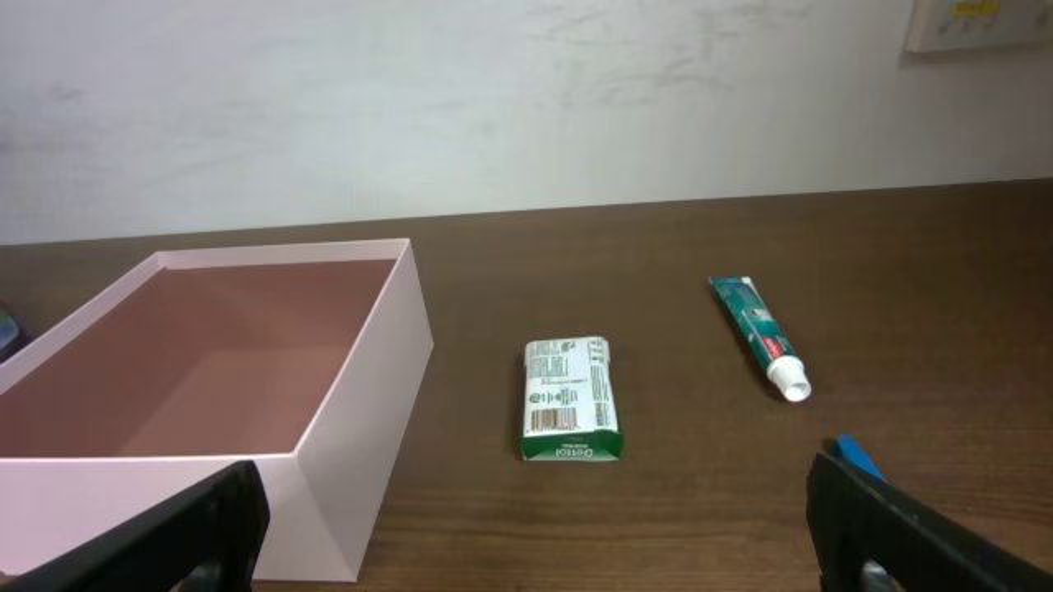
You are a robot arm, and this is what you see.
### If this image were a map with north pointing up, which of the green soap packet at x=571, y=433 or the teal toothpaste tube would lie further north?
the teal toothpaste tube

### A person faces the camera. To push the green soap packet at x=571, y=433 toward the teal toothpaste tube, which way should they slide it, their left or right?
left

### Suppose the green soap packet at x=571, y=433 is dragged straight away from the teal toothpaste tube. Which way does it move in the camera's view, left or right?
left

